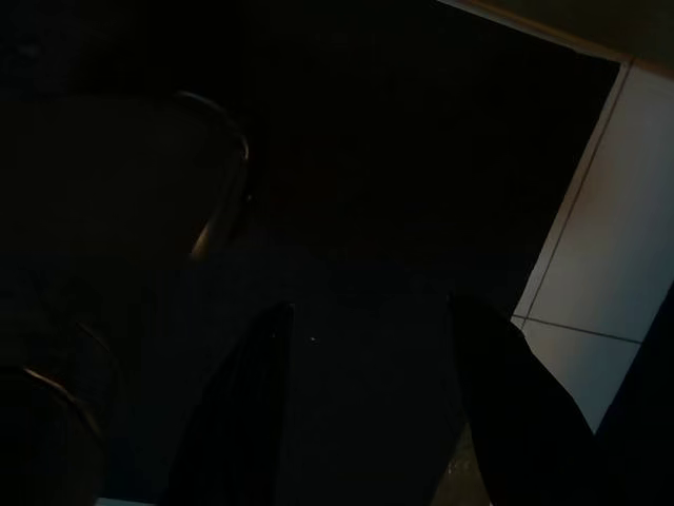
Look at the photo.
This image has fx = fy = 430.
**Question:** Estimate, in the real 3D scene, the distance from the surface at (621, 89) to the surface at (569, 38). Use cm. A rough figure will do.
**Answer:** 15 cm

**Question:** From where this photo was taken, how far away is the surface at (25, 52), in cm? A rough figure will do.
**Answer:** 53 cm

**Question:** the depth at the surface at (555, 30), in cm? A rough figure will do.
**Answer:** 56 cm

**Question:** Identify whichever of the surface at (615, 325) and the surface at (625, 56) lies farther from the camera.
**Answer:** the surface at (615, 325)

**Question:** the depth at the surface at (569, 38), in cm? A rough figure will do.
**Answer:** 59 cm

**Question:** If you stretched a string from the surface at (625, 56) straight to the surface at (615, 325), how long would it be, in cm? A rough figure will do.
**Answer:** 46 cm

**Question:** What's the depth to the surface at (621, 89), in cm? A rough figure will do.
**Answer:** 66 cm

